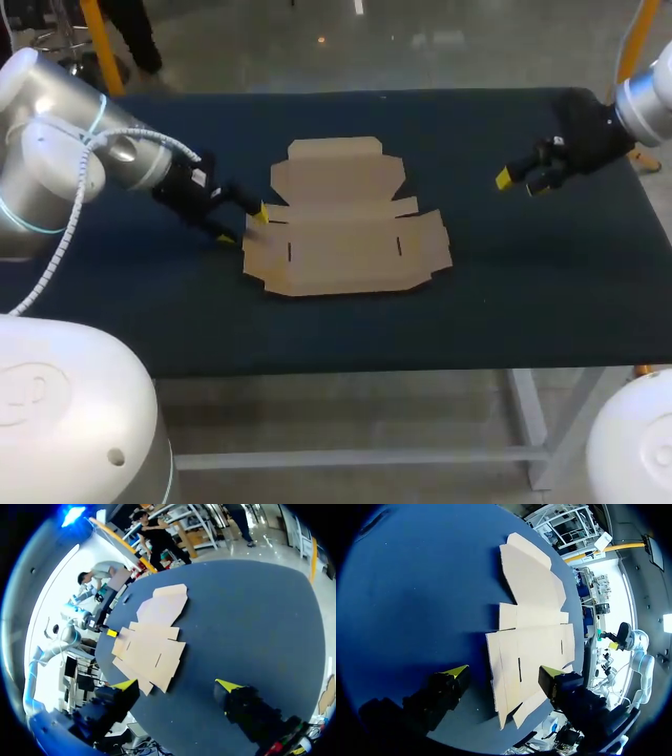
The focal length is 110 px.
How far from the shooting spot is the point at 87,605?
2157 mm

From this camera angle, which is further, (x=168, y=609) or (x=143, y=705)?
(x=168, y=609)

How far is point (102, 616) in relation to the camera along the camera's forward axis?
1.389 ft

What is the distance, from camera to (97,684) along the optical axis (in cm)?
210.0

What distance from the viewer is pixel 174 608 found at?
0.370 metres

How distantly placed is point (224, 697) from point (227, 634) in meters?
0.187

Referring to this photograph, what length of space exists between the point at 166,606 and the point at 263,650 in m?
0.345

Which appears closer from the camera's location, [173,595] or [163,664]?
[163,664]

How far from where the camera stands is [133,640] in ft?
1.418

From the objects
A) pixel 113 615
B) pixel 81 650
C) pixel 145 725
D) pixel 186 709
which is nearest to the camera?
pixel 186 709

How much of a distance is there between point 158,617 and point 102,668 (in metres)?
0.470

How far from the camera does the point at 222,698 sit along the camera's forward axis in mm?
84

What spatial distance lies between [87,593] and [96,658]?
116.0 centimetres

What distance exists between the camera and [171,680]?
272 mm

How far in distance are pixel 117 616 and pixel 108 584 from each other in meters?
0.909

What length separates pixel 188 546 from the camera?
1689 millimetres

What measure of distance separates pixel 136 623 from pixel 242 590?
1.433ft

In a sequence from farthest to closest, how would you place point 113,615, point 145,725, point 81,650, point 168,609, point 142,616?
point 81,650
point 113,615
point 142,616
point 168,609
point 145,725

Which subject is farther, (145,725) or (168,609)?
(168,609)

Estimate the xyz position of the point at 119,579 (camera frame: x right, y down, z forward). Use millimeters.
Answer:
(-768, -815, 1202)

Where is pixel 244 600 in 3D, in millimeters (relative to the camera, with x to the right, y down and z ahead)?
(187, -105, 244)

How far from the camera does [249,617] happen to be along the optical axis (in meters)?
0.221

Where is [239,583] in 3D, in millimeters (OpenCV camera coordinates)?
(202, -173, 268)
